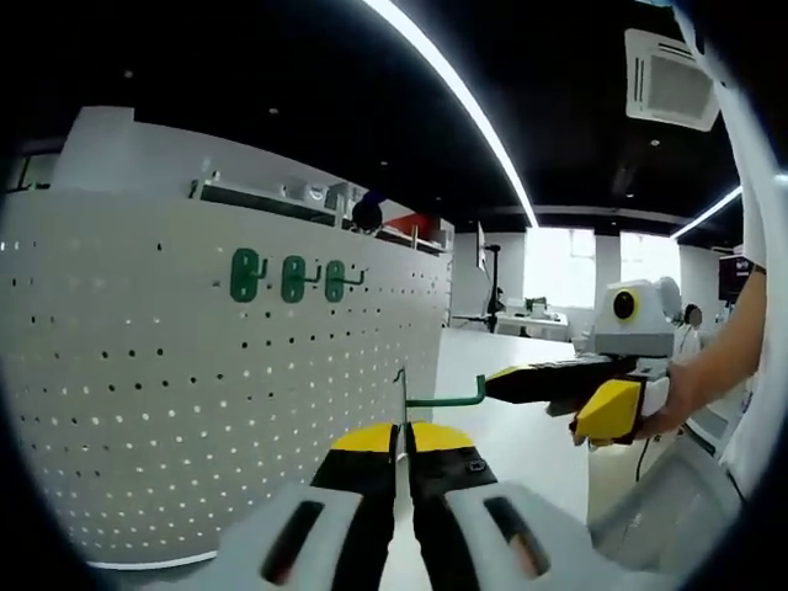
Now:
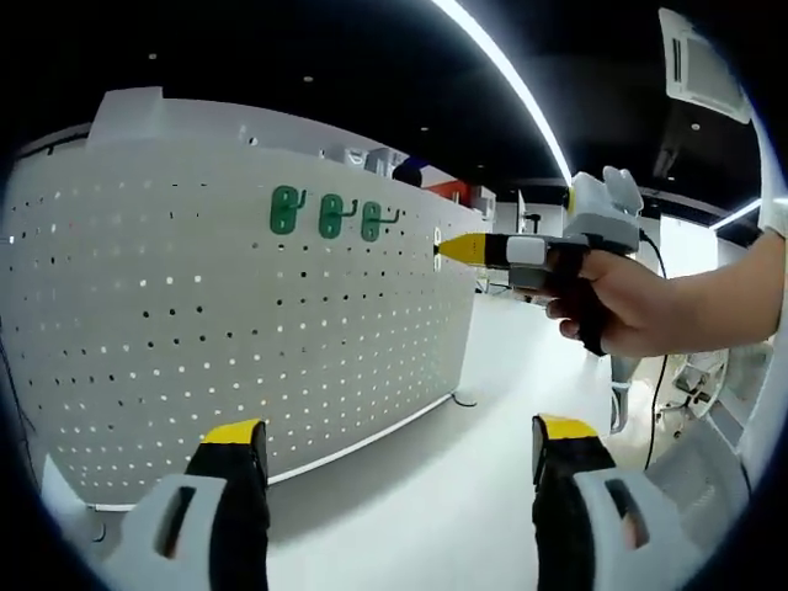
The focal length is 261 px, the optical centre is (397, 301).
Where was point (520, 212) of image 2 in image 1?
[479, 243]
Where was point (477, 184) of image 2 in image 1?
[435, 216]
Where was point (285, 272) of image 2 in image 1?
[247, 342]
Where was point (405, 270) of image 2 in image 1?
[370, 327]
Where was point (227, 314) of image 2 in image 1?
[193, 387]
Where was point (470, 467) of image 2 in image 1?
hidden
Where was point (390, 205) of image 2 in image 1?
[354, 262]
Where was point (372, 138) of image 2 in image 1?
[332, 173]
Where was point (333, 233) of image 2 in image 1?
[296, 297]
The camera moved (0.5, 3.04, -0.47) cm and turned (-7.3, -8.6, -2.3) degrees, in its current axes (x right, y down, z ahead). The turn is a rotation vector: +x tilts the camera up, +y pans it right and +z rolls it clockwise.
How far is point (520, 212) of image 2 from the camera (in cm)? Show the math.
In image 1: (479, 243)
Lens distortion: too large to triangulate
Depth by eye ≈ 187.2 cm
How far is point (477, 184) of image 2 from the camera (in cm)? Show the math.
In image 1: (435, 216)
Lens distortion: too large to triangulate
Depth by eye ≈ 454.3 cm
